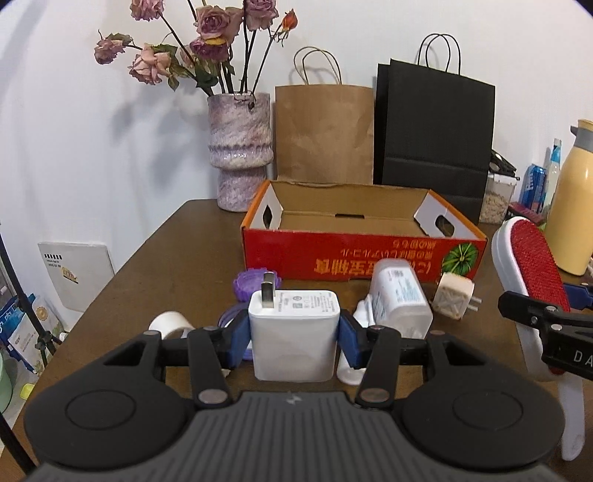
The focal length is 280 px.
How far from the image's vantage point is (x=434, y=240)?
31.2cm

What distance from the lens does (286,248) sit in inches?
12.83

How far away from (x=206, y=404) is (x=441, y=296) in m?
0.297

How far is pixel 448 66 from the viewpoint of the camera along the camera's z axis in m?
0.477

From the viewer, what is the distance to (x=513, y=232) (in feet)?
0.497

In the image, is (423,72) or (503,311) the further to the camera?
(423,72)

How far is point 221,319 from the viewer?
273 millimetres

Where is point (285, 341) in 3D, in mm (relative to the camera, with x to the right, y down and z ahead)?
(-5, 49, 138)

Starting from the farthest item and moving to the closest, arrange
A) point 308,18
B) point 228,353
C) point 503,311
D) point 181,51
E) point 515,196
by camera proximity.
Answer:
point 515,196, point 308,18, point 181,51, point 503,311, point 228,353

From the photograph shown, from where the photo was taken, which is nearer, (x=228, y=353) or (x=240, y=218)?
(x=228, y=353)

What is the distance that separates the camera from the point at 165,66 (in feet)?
1.152

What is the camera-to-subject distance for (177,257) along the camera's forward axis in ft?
1.306

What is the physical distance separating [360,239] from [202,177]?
0.473 meters

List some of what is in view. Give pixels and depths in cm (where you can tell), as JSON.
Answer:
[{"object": "white charger block", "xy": [295, 334], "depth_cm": 13.7}, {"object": "tape roll", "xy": [169, 323], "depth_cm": 21.6}, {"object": "cream plug", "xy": [456, 295], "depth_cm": 27.1}, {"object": "vase", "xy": [241, 148], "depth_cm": 48.2}, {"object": "purple cap", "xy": [256, 284]}, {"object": "open red cardboard box", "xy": [363, 256], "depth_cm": 32.7}]

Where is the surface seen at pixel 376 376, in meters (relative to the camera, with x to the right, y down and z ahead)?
(0.023, 0.036, 0.069)

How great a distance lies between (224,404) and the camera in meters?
0.056

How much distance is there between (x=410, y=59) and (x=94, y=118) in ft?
2.703

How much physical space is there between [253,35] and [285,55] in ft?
0.534
